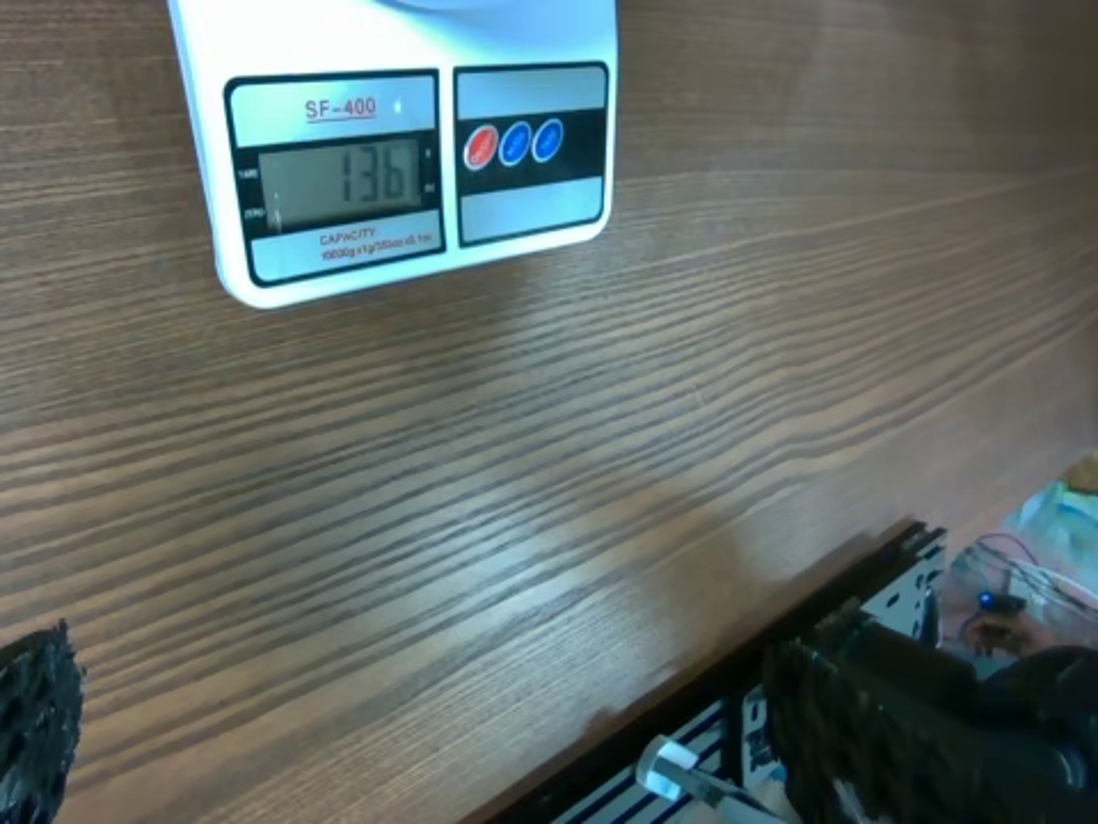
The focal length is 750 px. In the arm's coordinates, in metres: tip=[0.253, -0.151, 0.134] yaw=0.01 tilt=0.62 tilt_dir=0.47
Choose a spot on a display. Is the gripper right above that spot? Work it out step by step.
Display: at (330, 184)
Spot straight below the gripper: (165, 443)
Offset right in the picture ≈ 0.045 m
Offset up in the picture ≈ 0.075 m
Picture right, in the arm's axes = (cos(yaw), sin(yaw)) = (cos(0.01), sin(0.01)) = (1.000, 0.010)
Picture up, in the arm's axes = (-sin(yaw), cos(yaw)) = (-0.010, 1.000)
Move = offset right · picture right + offset up · picture up = 0.045 · (1.000, 0.010) + 0.075 · (-0.010, 1.000) = (0.044, 0.075) m
New position = tip + move = (0.253, -0.151) + (0.044, 0.075) = (0.297, -0.076) m
Length of the move = √(0.044² + 0.075²) = 0.087 m
Lined up (within 0.02 m)? 0.087 ≥ 0.02, so no
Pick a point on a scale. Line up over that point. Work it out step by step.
Scale: at (406, 122)
Spot straight below the gripper: (165, 443)
Offset right in the picture ≈ 0.069 m
Offset up in the picture ≈ 0.093 m
Picture right, in the arm's axes = (cos(yaw), sin(yaw)) = (cos(0.01), sin(0.01)) = (1.000, 0.010)
Picture up, in the arm's axes = (-sin(yaw), cos(yaw)) = (-0.010, 1.000)
Move = offset right · picture right + offset up · picture up = 0.069 · (1.000, 0.010) + 0.093 · (-0.010, 1.000) = (0.068, 0.094) m
New position = tip + move = (0.253, -0.151) + (0.068, 0.094) = (0.321, -0.057) m
Length of the move = √(0.068² + 0.094²) = 0.116 m
Lined up before the move (within 0.02 m)? 0.116 ≥ 0.02, so no
